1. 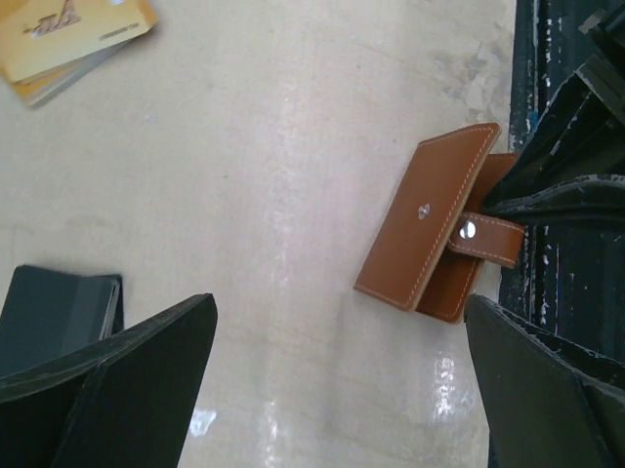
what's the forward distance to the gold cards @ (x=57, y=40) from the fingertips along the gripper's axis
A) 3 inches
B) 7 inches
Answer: B)
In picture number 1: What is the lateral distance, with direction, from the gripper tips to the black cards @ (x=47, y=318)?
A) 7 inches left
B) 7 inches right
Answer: A)
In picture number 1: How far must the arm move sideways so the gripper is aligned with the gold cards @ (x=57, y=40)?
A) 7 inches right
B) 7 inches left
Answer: B)
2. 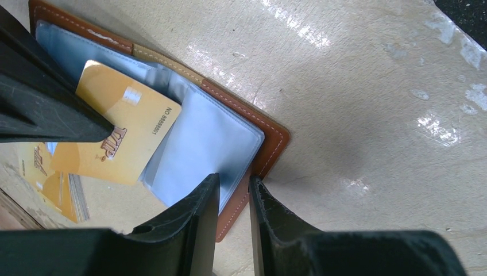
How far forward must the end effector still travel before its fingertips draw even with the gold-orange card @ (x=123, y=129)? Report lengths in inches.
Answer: 1 inch
